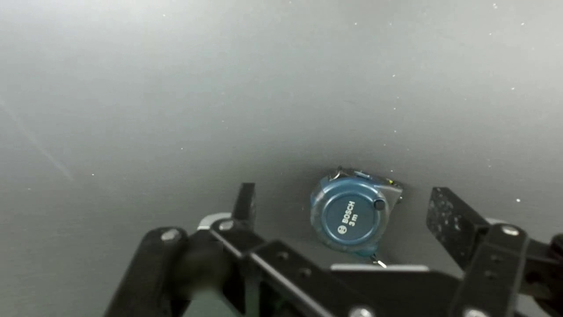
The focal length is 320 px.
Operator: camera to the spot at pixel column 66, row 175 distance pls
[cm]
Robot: 29.8 centimetres.
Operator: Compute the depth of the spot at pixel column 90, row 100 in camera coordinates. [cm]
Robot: 27.7 centimetres.
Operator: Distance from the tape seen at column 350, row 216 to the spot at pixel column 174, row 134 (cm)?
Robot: 16.0 centimetres.
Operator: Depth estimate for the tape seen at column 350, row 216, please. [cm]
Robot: 23.4 centimetres.
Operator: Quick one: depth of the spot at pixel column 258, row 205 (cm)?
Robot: 28.0 centimetres.
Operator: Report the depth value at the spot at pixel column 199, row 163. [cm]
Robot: 27.8 centimetres.
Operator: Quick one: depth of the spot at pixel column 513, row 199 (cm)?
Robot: 25.0 centimetres.
